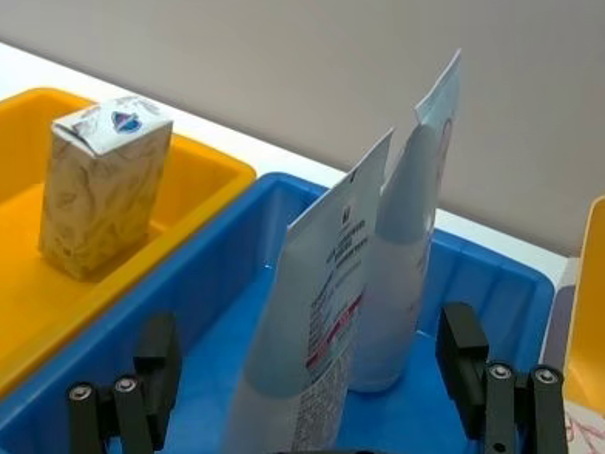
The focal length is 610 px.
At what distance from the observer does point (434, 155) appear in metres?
0.232

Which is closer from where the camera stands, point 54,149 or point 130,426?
point 130,426

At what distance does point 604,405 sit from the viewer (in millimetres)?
357

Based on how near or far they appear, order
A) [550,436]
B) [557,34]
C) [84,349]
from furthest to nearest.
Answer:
1. [557,34]
2. [84,349]
3. [550,436]

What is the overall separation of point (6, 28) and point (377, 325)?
53.6 cm

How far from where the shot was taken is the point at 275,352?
162 mm

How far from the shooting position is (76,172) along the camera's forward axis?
0.305 m

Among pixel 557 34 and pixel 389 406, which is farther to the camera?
pixel 557 34

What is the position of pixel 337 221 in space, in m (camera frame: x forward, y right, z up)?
(0.163, 0.009, 0.001)

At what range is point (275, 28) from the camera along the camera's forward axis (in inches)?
19.63

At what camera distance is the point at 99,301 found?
0.831 ft

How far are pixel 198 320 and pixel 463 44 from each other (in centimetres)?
27.5

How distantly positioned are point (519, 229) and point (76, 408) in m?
0.424

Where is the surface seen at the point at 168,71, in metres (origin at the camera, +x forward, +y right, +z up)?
(0.565, -0.124, 0.143)

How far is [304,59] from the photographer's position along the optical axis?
19.76 inches

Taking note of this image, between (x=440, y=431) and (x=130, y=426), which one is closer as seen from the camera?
(x=130, y=426)

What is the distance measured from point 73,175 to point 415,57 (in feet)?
0.895

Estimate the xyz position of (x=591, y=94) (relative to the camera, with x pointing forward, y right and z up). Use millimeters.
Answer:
(423, 199, 90)

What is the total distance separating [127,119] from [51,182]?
52 mm

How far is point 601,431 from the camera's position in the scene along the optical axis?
0.294 m

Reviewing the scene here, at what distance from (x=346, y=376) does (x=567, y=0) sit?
0.312m

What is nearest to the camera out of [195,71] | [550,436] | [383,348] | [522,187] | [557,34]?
[550,436]

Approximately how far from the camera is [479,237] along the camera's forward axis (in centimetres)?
48.9
